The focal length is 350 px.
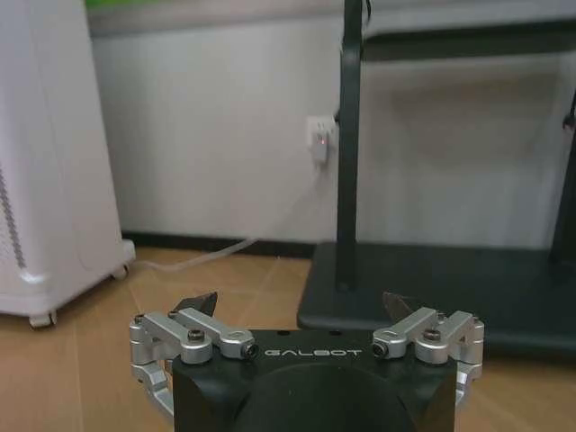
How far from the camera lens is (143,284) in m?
0.99

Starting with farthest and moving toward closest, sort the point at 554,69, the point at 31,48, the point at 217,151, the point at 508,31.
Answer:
the point at 217,151 → the point at 554,69 → the point at 31,48 → the point at 508,31

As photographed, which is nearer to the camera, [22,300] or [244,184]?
[22,300]

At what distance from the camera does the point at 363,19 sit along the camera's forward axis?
33.78 inches

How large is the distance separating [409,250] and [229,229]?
0.56 m

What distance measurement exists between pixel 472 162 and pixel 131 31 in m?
1.05

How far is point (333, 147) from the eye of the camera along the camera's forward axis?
3.276 ft

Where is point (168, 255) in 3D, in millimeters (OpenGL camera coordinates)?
(-386, -117, -1175)

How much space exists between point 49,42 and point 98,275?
1.755 feet

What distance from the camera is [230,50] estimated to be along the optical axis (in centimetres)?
99.4

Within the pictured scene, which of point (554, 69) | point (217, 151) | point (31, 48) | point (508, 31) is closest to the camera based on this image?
point (508, 31)

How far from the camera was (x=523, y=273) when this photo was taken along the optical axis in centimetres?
80.3

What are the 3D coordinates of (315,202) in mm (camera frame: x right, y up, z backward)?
(94, 52, -1064)

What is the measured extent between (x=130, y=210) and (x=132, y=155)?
195mm

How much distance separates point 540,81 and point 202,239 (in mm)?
1035

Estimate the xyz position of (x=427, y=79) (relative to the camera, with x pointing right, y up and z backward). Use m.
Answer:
(0.367, 0.363, -0.900)

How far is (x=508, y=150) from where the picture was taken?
903 millimetres

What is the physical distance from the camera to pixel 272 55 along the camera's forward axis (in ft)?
3.19

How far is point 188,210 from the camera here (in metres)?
1.18

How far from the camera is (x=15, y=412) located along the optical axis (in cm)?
57.0

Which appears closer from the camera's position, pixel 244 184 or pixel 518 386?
pixel 518 386

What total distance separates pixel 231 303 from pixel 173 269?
0.962ft
